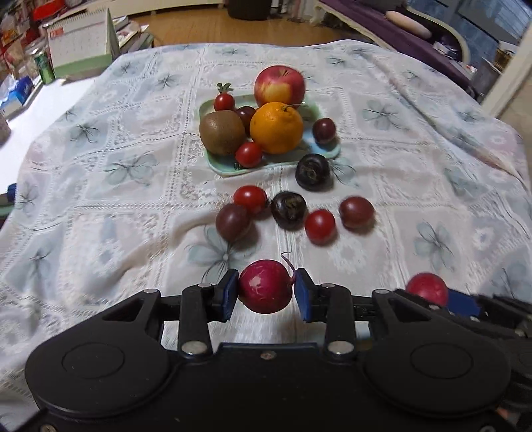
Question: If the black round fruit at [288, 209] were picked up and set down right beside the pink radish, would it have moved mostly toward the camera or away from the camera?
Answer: Toward the camera

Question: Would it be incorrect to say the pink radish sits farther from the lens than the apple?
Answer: Yes

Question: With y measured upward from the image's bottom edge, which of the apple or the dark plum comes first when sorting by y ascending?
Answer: The dark plum

